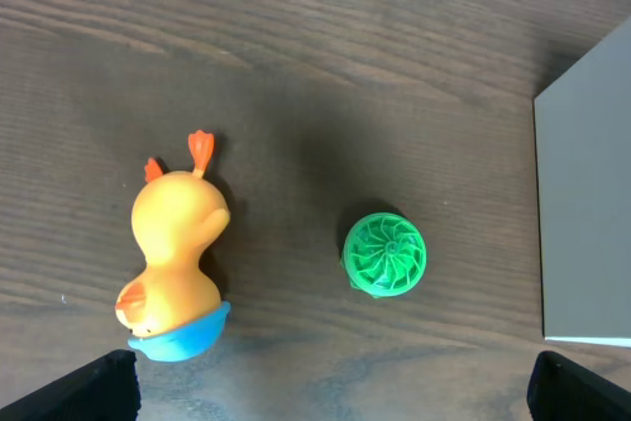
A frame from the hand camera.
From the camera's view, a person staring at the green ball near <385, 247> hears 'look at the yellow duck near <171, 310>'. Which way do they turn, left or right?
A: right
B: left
B
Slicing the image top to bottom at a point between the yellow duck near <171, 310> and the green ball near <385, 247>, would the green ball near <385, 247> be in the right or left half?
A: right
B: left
A
